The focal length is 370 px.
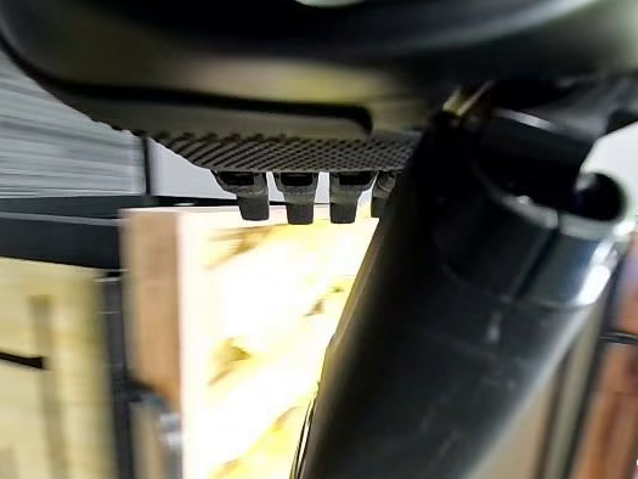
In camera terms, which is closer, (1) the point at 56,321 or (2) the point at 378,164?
(2) the point at 378,164

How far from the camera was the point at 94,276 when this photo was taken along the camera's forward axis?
0.998 ft

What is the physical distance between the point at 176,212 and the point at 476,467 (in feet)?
0.828

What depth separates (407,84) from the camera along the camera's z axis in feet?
0.161

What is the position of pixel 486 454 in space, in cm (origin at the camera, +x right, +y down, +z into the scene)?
(2.9, 3.7, 6.0)

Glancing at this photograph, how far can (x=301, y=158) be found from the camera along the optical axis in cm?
8.8

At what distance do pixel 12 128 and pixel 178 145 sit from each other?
3.210 ft

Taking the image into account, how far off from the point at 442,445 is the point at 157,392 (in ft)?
0.947

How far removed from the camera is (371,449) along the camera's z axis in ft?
0.202

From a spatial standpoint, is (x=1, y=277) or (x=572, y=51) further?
(x=1, y=277)

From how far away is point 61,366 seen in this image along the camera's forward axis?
332mm

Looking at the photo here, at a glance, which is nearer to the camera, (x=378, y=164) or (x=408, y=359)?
(x=408, y=359)

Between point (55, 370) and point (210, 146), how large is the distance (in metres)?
0.367

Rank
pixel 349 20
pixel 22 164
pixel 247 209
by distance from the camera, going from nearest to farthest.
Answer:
pixel 349 20 → pixel 247 209 → pixel 22 164

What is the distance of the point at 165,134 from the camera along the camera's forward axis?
0.068 m

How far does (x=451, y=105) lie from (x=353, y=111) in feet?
0.044

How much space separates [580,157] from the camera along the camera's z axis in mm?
48

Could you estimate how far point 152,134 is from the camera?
6.9 cm

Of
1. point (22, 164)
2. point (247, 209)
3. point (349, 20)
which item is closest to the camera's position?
point (349, 20)

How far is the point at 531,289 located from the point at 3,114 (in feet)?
3.405

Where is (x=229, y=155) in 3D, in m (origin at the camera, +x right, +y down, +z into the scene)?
(-0.020, -0.019, 0.085)

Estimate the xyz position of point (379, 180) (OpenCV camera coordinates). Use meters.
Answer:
(0.022, -0.021, 0.132)

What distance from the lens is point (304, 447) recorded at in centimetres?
7.6
